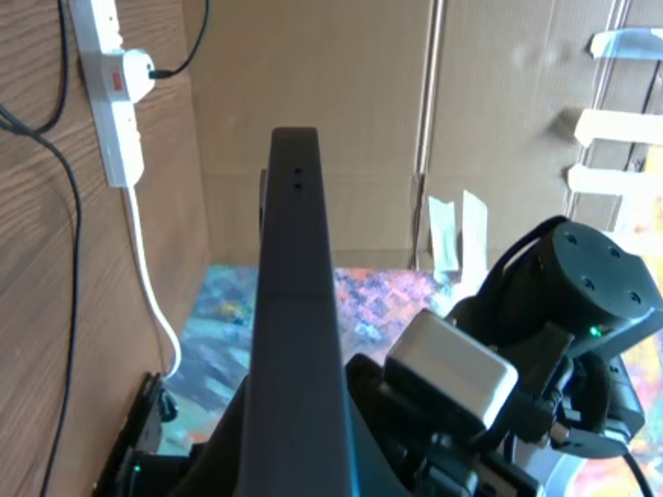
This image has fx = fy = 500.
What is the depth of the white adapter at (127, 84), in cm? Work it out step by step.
True size ≈ 6.7 cm
Opposite edges: (89, 92), (152, 79)
Size in pixels = √((152 − 89)² + (92 − 79)²) = 64 px
Depth = focal length × true size / size in pixels = 500 × 6.7 / 64 = 52.3 cm
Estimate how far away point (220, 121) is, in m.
0.951
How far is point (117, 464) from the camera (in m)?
0.584
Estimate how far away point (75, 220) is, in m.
0.495
